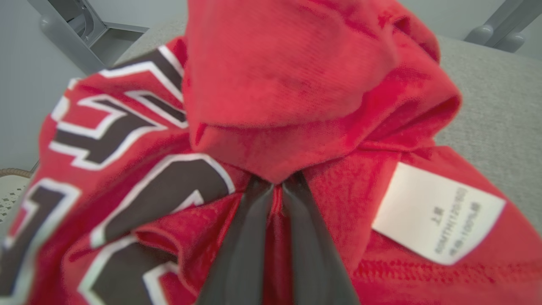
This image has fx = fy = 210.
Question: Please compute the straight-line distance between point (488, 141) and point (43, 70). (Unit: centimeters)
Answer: They're about 61.0 centimeters apart.

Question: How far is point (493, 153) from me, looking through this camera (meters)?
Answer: It's 0.108 meters away.

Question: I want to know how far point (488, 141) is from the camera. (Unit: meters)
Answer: Roughly 0.111 meters from the viewpoint.

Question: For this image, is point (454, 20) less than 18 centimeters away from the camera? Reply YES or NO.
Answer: NO

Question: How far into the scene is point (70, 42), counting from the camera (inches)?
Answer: Somewhere near 15.0 inches.

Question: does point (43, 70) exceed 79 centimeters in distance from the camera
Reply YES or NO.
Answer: NO

